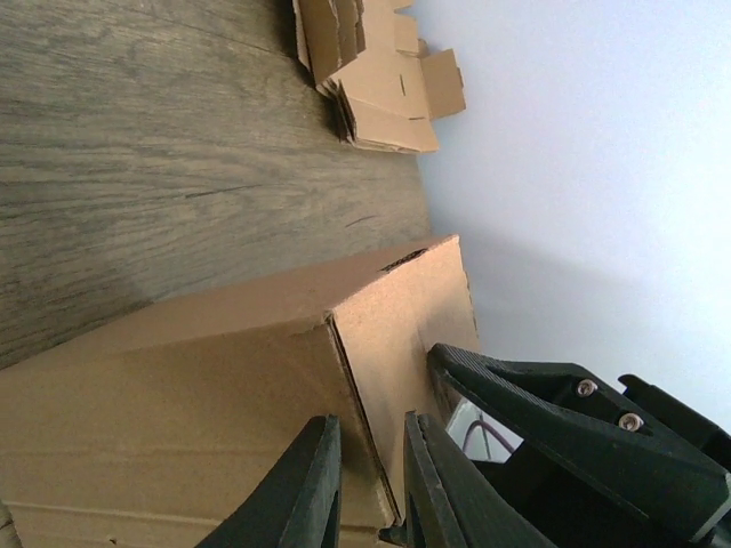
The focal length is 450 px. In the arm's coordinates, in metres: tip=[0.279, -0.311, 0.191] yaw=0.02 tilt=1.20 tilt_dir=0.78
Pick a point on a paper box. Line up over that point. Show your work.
Paper box: pixel (229, 377)
Spot straight below the gripper: (240, 435)
Offset right in the image ≈ -0.005 m
Offset up in the image ≈ 0.015 m
Image right, in the arm's axes = (cos(yaw), sin(yaw)) = (cos(0.02), sin(0.02)) = (1.000, 0.020)
Image up, in the arm's axes = (-sin(yaw), cos(yaw)) = (-0.020, 1.000)
Move = offset right × image right + offset up × image up = -0.005 × (1.000, 0.020) + 0.015 × (-0.020, 1.000) = (-0.005, 0.015) m
New position = tip + move = (0.279, -0.311) + (-0.005, 0.015) = (0.274, -0.296) m
Length of the move = √((-0.005)² + 0.015²) = 0.016 m
Lined up before moving (within 0.02 m)? 0.016 < 0.02, so yes
